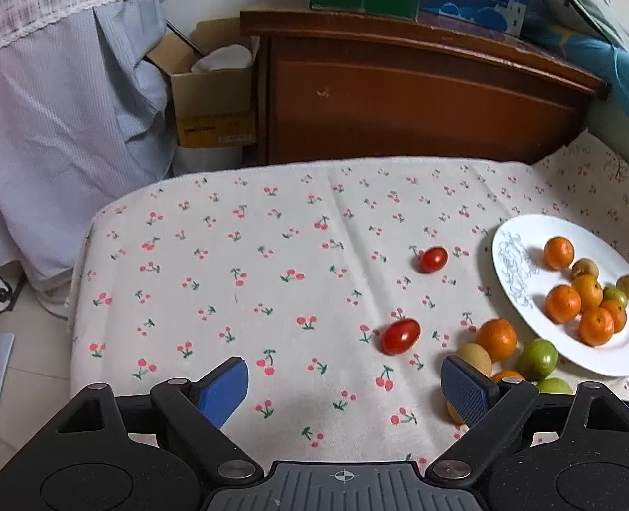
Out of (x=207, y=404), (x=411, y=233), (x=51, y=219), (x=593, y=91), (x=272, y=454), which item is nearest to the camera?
(x=207, y=404)

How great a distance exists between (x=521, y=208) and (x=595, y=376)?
223 mm

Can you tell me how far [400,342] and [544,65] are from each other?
39.3 cm

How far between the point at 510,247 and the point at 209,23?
72.7 centimetres

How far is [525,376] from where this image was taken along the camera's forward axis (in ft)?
0.716

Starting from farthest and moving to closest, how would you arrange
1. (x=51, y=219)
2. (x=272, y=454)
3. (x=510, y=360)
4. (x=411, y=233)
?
(x=51, y=219) → (x=411, y=233) → (x=510, y=360) → (x=272, y=454)

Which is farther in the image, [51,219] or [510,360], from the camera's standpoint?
[51,219]

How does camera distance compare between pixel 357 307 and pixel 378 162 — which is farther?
pixel 378 162

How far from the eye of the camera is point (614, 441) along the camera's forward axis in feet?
0.160

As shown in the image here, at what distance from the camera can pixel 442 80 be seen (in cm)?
38.7

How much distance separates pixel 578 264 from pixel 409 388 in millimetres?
218

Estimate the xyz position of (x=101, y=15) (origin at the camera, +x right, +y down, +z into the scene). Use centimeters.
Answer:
(-29.3, -32.3, 35.4)

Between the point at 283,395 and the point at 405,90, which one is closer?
the point at 283,395

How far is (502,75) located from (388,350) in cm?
37.0

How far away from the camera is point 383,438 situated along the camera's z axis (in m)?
0.195

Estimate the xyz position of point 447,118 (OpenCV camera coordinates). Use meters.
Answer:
(0.166, -0.177, 0.424)

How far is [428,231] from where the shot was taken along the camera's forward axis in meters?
0.334

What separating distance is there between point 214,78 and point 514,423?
553mm

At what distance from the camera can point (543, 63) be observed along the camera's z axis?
347 mm

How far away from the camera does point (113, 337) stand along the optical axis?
0.756 ft

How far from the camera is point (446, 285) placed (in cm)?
28.9

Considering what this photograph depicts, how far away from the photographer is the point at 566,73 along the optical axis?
0.353m

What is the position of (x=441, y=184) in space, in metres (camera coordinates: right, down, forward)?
(0.143, -0.083, 0.397)
